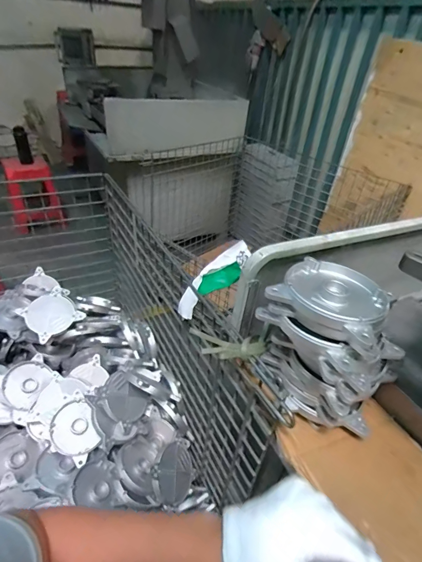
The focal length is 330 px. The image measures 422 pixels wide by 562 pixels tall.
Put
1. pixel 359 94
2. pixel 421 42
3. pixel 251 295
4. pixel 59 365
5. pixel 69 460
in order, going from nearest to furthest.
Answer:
1. pixel 251 295
2. pixel 69 460
3. pixel 59 365
4. pixel 421 42
5. pixel 359 94

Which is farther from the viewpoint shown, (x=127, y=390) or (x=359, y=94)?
(x=359, y=94)

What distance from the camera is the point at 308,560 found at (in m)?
0.283

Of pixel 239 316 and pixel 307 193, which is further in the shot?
pixel 307 193

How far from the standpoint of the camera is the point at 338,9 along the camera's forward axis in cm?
167.8

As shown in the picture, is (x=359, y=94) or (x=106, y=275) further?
(x=359, y=94)

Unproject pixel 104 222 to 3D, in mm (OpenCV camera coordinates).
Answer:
(-398, -219, 1225)

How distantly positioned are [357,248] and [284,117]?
194.6cm

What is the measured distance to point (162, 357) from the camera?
100.9cm

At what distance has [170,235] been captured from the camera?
193.0 cm

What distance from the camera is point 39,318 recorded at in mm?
1008

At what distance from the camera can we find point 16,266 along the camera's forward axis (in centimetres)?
118.3

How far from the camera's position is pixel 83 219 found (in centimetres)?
118.8

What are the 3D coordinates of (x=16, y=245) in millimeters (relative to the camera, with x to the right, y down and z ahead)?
(-685, -124, 1149)

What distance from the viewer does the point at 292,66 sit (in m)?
2.083

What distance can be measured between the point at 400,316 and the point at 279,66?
2.136 meters

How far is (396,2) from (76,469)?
6.944 ft

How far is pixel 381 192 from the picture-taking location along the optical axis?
1592 mm

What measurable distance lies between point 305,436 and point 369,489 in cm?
10.6

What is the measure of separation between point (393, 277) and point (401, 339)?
0.719ft

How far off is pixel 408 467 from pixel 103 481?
2.103 feet

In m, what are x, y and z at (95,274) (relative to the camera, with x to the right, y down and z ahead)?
(-0.469, -0.026, 1.321)

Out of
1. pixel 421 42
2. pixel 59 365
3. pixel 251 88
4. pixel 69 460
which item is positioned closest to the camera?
pixel 69 460
